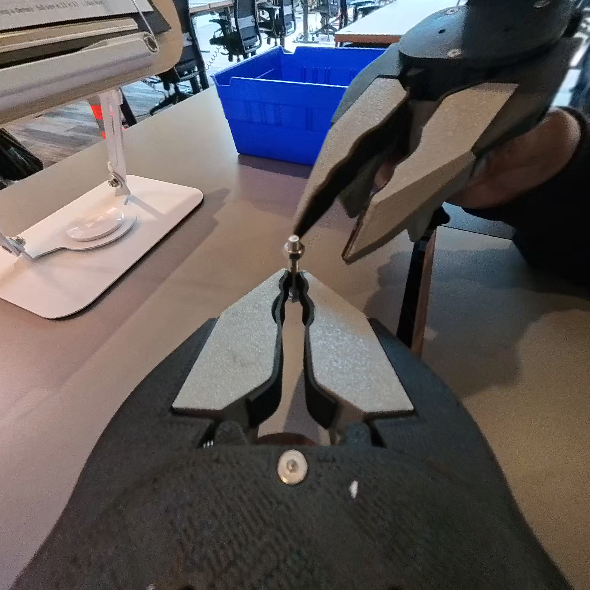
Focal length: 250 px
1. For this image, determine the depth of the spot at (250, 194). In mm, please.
Estimated at 340 millimetres.
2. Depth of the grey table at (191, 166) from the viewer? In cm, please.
Looks like 39.8 centimetres.
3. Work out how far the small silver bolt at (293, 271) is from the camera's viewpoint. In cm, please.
Depth: 13.2 centimetres.
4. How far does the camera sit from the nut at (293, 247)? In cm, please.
I'd estimate 12.4 centimetres.
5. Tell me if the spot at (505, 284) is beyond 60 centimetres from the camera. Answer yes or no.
no
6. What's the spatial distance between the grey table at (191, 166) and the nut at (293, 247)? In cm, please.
~36.8 centimetres
